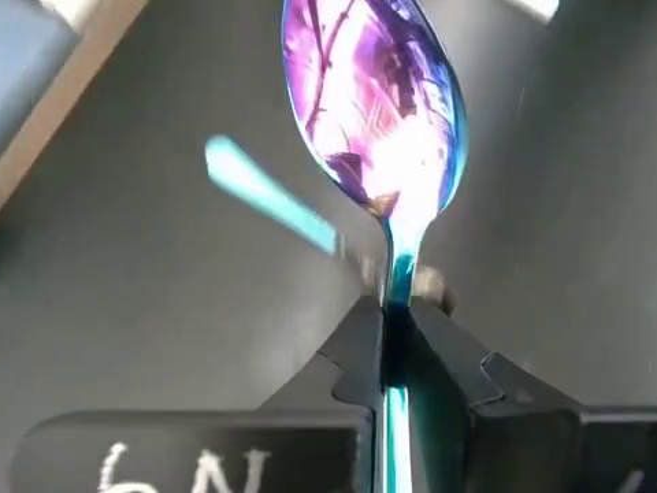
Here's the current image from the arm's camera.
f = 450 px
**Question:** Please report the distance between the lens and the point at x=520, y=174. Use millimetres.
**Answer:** 269 mm.

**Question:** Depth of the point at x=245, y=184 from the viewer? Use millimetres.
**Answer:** 273 mm.

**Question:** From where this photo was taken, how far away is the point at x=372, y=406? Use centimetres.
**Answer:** 6.0 cm.

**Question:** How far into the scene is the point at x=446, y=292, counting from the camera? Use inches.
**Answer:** 9.8 in.

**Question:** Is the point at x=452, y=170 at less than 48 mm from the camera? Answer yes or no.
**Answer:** No.

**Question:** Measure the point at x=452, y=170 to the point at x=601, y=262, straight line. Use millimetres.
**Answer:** 209 mm.

